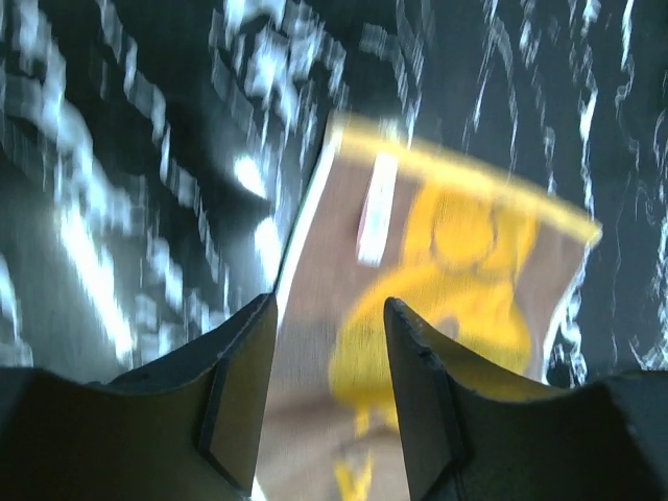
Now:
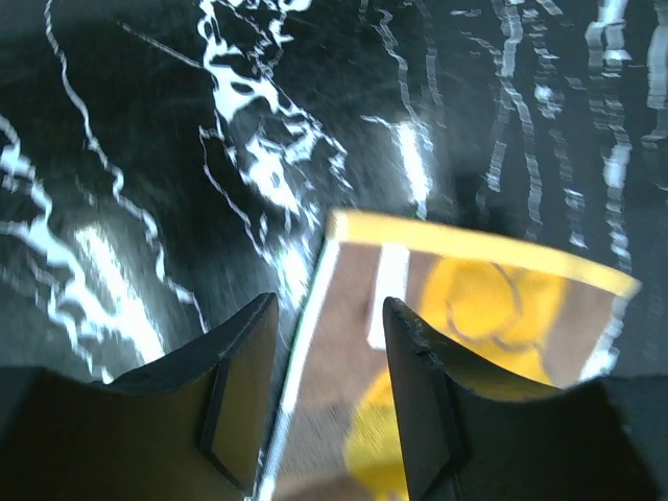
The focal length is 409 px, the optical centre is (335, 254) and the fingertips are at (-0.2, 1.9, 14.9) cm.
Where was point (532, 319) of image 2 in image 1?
[507, 253]
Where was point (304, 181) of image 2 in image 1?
[306, 83]
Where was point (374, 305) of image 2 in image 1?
[364, 224]
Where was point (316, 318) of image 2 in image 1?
[308, 230]
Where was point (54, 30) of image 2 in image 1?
out of view
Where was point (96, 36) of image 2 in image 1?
out of view
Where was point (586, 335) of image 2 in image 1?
[553, 278]
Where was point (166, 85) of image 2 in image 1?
out of view
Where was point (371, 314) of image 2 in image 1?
[360, 233]
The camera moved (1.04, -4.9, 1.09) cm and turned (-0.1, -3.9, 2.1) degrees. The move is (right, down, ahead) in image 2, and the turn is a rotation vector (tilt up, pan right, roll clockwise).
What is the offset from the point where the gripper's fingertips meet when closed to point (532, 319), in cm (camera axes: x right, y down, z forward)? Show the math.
Match in image 1: (507, 253)
Lens distortion: small
Without the rotation = (507, 253) rotated by (0.1, 3.9, -2.1) degrees = (541, 245)
Parallax in y = 245 - 319 = -74 px
Pixels from centre = 245 - 254 = -9 px
Depth = (focal length * move down - pixels from centre * move ahead) / parallax = (409 * (-4.9) - (-9) * 1.09) / (-74) = (-2004.1 - (-9.81)) / (-74) = -1994.29 / (-74) = 26.9 cm
Right of the camera ≈ 13.1 cm
Down from the camera ≈ 4.4 cm
From the fingertips = (right, down, depth) - fingertips = (13.1, 4.4, 26.9) - (-0.2, 1.9, 14.9) = (13.3, 2.5, 12.0) cm
Is that point where the fingertips would close? no
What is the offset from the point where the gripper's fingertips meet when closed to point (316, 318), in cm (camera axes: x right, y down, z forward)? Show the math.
Match in image 1: (308, 230)
Lens distortion: small
Without the rotation = (308, 230) rotated by (0.1, 3.9, -2.1) degrees = (335, 230)
Parallax in y = 230 - 318 = -88 px
Pixels from centre = 230 - 254 = -24 px
Depth = (focal length * move down - pixels from centre * move ahead) / parallax = (409 * (-4.9) - (-24) * 1.09) / (-88) = (-2004.1 - (-26.16)) / (-88) = -1977.94 / (-88) = 22.5 cm
Right of the camera = (x - centre x) * depth / focal length = (316 - 335) * 22.5 / 409 = -1.0 cm
Down from the camera = (y - centre y) * depth / focal length = (318 - 254) * 22.5 / 409 = 3.5 cm
From the fingertips = (right, down, depth) - fingertips = (-1.0, 3.5, 22.5) - (-0.2, 1.9, 14.9) = (-0.8, 1.6, 7.6) cm
Is that point where the fingertips would close? no
